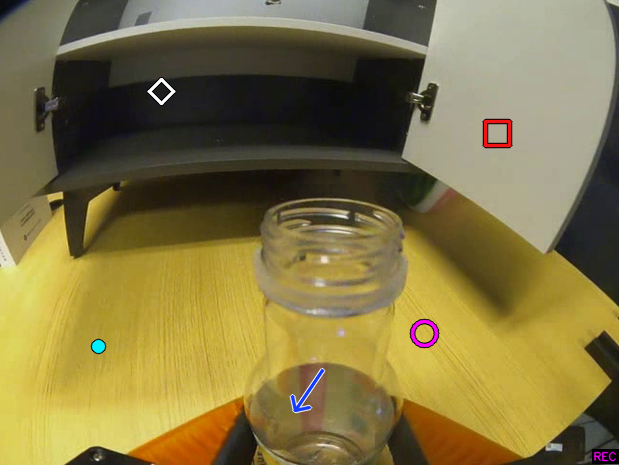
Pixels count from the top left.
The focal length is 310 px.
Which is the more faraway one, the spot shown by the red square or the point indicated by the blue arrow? The spot shown by the red square, I'd say.
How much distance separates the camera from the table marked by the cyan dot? 19.6 centimeters.
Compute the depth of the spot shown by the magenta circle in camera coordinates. Around 23.9 centimeters.
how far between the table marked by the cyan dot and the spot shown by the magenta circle Just about 28.2 centimeters.
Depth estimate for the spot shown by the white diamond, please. 44.4 centimeters or so.
